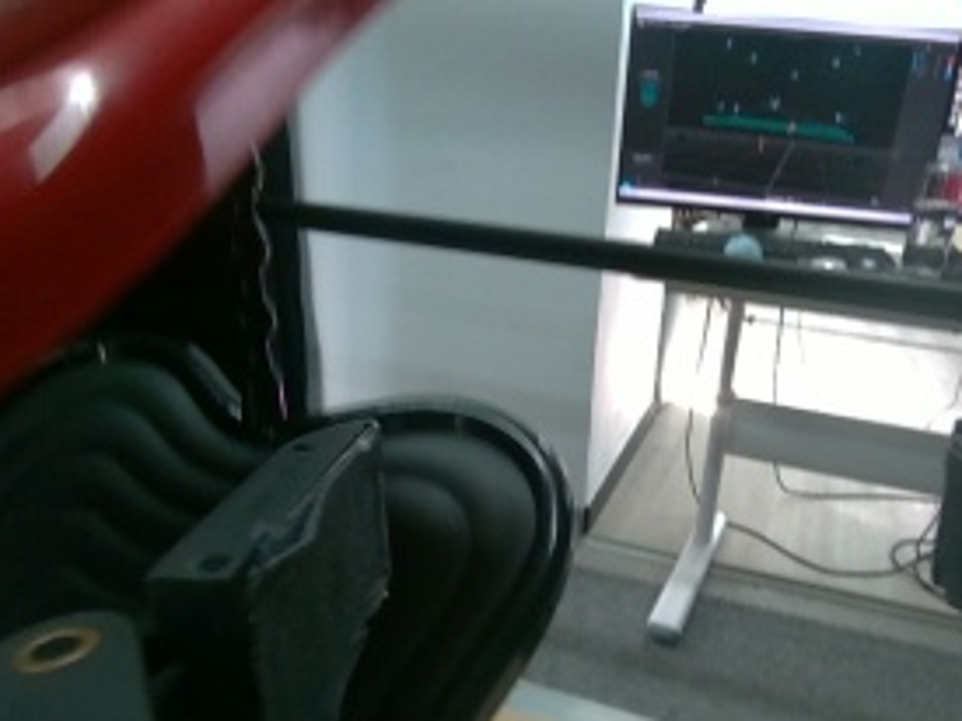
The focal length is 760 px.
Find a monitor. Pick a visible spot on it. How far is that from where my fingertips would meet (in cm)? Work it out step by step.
Where the fingertips would meet: at (657, 463), depth ≈ 11.2 cm
Monitor: at (781, 113), depth ≈ 148.7 cm
Forward = object depth − fingertip depth = 148.7 − 11.2 = 137.5 cm
Right of the fingertips ≈ 35.4 cm
Down from the fingertips ≈ -60.5 cm
Straight-line distance = √(forward² + right² + down²) = √(137.5² + 35.4² + (-60.5)²) = 154.3 cm
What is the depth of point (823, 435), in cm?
168.8
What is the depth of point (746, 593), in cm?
170.2
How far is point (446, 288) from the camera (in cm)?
176.2
